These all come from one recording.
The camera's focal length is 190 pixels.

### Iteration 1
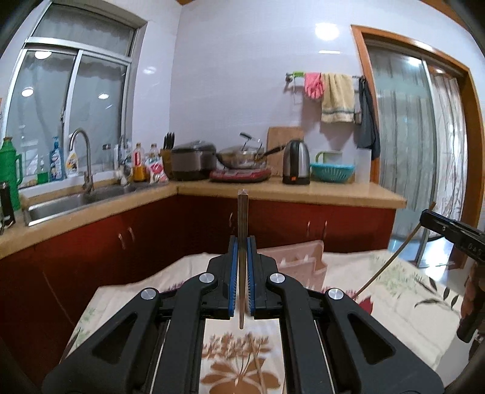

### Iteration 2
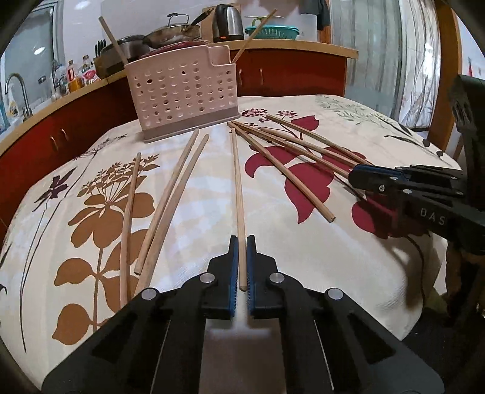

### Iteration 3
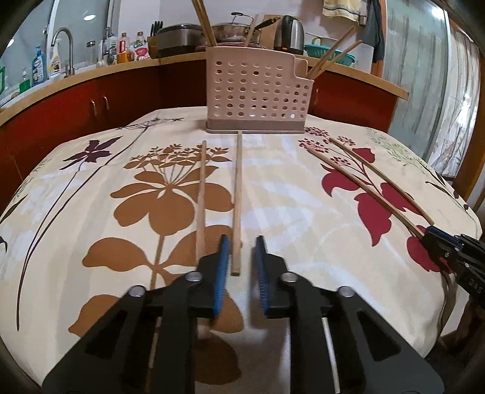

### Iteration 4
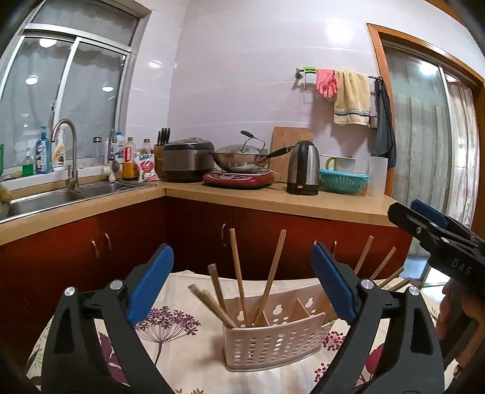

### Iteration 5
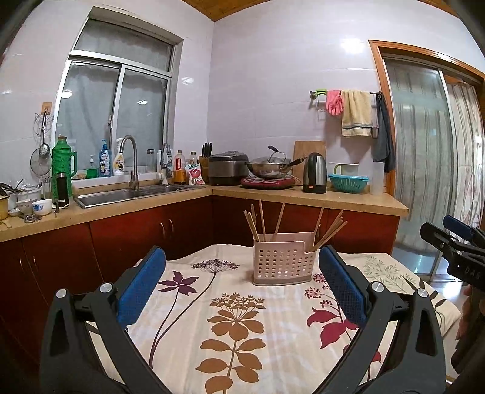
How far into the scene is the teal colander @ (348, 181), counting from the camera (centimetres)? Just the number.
101.2

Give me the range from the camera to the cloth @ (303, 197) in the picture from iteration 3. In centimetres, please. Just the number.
18.1

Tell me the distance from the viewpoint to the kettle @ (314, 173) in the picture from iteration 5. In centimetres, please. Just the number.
99.4

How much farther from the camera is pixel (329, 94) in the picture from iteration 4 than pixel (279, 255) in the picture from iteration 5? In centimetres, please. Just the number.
39.8

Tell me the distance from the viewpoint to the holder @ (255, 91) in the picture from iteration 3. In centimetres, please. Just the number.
26.5

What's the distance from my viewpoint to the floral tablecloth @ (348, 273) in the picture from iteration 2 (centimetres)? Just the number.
10.6

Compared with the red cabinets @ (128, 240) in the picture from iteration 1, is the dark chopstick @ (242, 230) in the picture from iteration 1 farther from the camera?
No.

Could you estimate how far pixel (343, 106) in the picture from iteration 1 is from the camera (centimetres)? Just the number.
98.3

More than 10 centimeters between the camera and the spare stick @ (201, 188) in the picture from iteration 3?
Yes.

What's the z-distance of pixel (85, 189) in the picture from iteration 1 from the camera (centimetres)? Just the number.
77.5

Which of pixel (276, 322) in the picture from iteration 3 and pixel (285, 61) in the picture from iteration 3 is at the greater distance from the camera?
pixel (285, 61) in the picture from iteration 3

